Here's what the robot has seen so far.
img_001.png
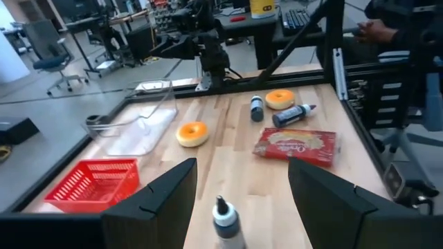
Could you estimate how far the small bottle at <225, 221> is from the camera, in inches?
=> Looks like 10.7 inches.
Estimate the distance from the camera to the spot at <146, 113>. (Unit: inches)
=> I'd say 30.0 inches.
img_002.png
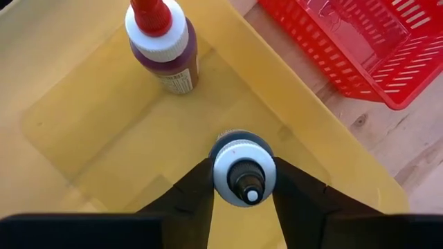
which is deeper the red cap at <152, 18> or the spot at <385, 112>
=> The spot at <385, 112> is the more distant one.
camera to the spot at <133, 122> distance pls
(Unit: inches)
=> Roughly 7.5 inches.
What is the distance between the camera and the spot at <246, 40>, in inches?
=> 7.7 inches.
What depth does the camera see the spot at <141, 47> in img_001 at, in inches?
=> Around 173.7 inches.
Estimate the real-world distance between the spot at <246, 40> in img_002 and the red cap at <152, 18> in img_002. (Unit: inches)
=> Close to 4.9 inches.
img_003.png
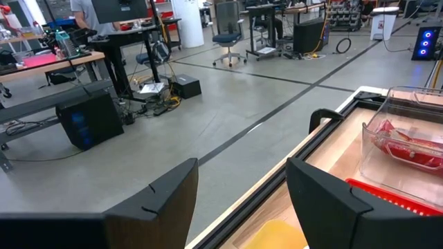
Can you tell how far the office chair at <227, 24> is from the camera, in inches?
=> It's about 151.8 inches away.
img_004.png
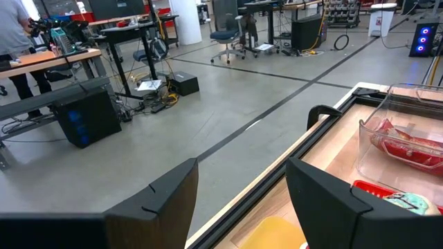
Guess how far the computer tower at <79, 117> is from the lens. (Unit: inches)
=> The depth is 84.1 inches.
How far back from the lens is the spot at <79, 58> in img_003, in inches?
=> That's 85.3 inches.
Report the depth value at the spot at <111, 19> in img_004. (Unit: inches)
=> About 97.8 inches.
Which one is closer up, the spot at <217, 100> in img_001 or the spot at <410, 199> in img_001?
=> The spot at <410, 199> in img_001.
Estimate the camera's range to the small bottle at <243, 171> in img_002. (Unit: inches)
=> Approximately 3.4 inches.
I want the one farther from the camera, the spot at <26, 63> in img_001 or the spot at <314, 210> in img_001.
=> The spot at <26, 63> in img_001 is deeper.
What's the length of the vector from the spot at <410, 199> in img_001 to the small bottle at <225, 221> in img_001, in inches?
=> Somewhere around 10.7 inches.
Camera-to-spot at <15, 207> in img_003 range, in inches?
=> Depth: 65.7 inches.
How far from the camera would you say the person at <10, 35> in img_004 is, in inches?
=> Its depth is about 95.0 inches.
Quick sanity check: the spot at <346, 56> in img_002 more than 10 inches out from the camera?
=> No.
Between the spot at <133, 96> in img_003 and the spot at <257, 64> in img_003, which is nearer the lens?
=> the spot at <133, 96> in img_003
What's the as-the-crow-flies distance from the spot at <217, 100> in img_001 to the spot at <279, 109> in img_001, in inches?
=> ~8.7 inches
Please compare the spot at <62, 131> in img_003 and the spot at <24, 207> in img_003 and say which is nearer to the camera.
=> The spot at <24, 207> in img_003 is in front.
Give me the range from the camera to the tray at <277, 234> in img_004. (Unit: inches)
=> 10.8 inches, roughly.
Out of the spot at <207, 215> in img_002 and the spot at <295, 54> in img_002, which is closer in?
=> Pretty sure it's the spot at <207, 215> in img_002.
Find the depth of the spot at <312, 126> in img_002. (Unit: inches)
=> The spot at <312, 126> in img_002 sits about 8.0 inches away.
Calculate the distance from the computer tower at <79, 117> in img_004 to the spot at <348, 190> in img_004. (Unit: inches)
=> That's roughly 98.7 inches.
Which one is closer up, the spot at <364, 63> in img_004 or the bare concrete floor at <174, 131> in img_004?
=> The bare concrete floor at <174, 131> in img_004 is the nearer one.
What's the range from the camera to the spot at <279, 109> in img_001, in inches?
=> Estimated at 24.4 inches.
